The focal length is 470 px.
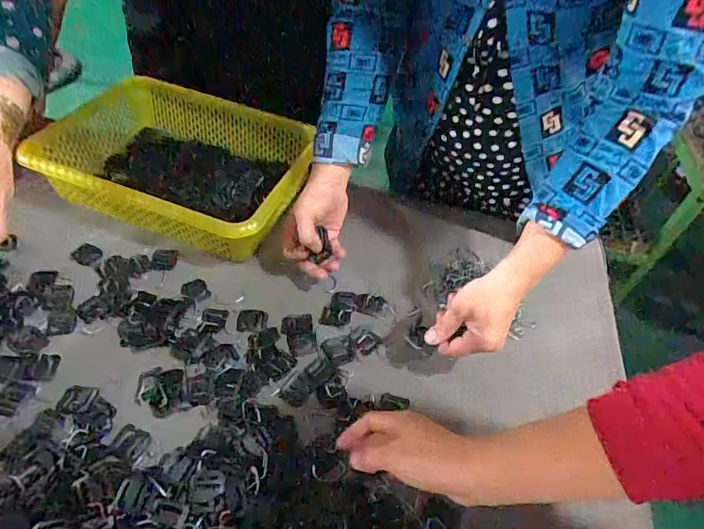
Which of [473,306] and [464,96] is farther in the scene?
[464,96]

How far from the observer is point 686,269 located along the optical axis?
4.072 feet

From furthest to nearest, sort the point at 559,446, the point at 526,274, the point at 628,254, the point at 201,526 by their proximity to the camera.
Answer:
the point at 628,254 → the point at 526,274 → the point at 201,526 → the point at 559,446

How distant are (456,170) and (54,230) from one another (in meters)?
0.58

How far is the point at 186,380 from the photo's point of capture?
516 mm

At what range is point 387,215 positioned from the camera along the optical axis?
717mm

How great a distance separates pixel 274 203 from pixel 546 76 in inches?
14.82

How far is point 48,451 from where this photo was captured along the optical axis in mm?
446

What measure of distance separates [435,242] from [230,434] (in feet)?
1.28

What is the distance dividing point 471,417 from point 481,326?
11.2 centimetres

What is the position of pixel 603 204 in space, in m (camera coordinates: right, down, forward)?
(0.244, -0.058, 0.452)

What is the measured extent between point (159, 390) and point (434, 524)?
1.028 ft

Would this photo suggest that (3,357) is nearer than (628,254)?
Yes

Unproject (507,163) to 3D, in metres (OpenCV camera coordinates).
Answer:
(0.220, -0.142, 0.659)

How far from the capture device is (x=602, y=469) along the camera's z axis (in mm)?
330

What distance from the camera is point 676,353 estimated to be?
1370mm

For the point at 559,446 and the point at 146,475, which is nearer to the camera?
the point at 559,446

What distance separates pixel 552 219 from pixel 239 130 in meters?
0.53

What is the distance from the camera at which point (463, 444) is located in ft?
1.17

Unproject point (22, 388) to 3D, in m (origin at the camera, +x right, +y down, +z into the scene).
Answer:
(-0.353, 0.133, 0.500)

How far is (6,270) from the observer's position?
0.59 m

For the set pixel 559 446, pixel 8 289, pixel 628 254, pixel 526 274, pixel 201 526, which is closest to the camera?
pixel 559 446

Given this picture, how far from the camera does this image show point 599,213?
1.499 ft
